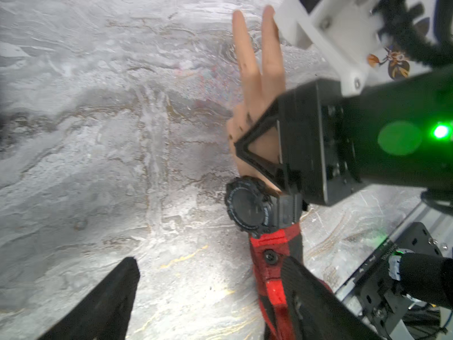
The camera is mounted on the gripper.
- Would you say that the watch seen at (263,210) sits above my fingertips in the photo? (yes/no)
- Yes
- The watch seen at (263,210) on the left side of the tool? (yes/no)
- No
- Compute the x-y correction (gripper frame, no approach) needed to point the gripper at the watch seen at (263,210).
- 1.9 in right, 1.3 in down
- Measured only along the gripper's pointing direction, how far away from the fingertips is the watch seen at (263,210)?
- 3.1 in
